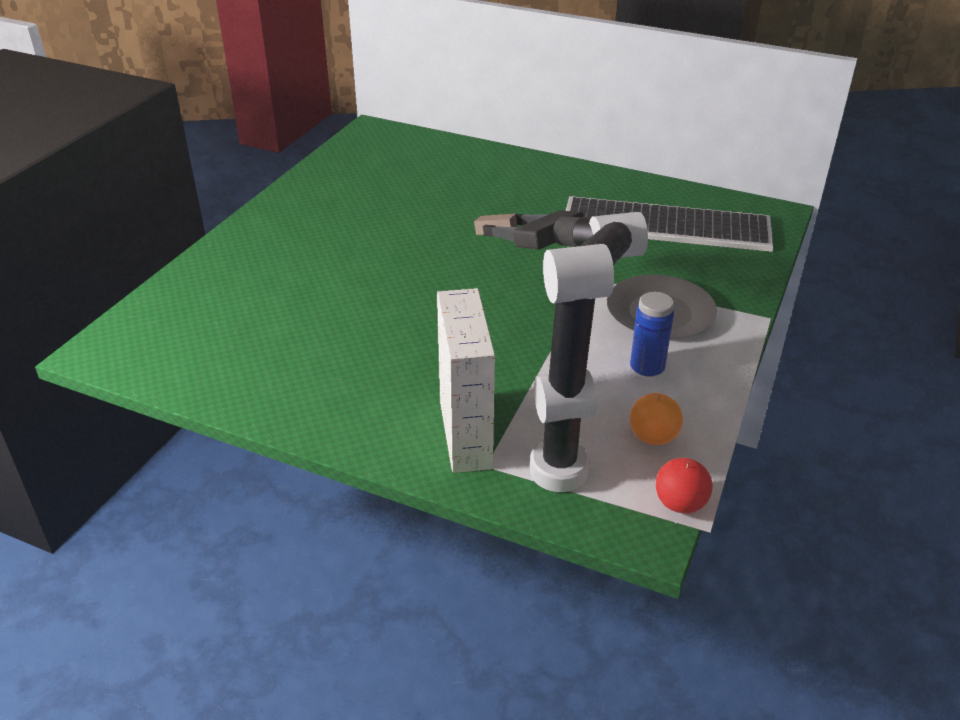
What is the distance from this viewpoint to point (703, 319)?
5.757 feet

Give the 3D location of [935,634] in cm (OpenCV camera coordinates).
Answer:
(100.8, 60.7, 211.2)

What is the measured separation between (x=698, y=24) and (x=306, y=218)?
84.77 inches

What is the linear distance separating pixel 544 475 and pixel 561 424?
95 mm

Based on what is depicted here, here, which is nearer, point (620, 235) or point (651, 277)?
point (620, 235)

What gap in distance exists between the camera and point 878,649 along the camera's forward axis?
2.08m

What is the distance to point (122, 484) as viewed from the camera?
2.45m

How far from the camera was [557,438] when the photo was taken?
1.39m

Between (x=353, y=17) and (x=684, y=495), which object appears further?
(x=353, y=17)

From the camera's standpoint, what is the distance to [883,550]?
2297mm

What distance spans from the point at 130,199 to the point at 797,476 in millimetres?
1791

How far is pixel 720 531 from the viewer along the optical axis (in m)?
2.34

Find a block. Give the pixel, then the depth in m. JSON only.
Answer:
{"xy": [495, 221], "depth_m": 1.662}

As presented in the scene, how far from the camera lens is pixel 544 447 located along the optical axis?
4.670 ft

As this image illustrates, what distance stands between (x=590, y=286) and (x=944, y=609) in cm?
148.6

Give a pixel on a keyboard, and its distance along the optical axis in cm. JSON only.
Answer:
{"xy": [688, 223], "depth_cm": 201.6}

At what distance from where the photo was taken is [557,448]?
4.588 feet

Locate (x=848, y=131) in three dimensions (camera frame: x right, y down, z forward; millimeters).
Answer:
(1583, -982, 4100)

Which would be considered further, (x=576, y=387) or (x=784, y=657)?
(x=784, y=657)
